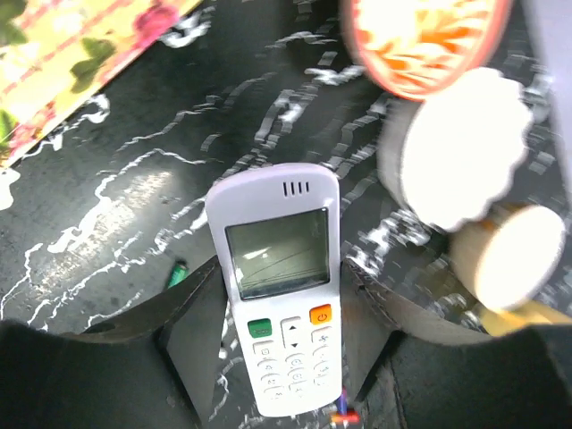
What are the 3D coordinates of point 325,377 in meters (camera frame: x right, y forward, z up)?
(0.019, 0.171, -0.079)

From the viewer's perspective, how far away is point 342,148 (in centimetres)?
29.1

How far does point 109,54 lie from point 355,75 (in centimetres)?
17.2

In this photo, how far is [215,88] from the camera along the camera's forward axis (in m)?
0.23

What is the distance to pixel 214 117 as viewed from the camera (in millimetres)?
242

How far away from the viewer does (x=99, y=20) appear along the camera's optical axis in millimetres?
192

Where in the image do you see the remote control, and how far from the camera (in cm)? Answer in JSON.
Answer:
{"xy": [281, 295], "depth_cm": 13.7}

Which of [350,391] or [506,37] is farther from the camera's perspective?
[350,391]

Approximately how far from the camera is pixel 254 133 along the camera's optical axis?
25.7cm

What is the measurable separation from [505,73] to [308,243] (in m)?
0.32

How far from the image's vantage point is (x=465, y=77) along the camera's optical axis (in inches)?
10.23

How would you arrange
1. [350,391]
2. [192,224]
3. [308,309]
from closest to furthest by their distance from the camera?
[308,309], [192,224], [350,391]

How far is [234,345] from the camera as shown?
0.32 meters

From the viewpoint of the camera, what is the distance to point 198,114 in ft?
0.78

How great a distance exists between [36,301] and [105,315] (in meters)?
0.05

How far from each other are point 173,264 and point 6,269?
106 mm

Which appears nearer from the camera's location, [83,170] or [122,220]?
[83,170]

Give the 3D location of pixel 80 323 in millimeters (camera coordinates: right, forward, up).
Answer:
(-155, 258, -80)
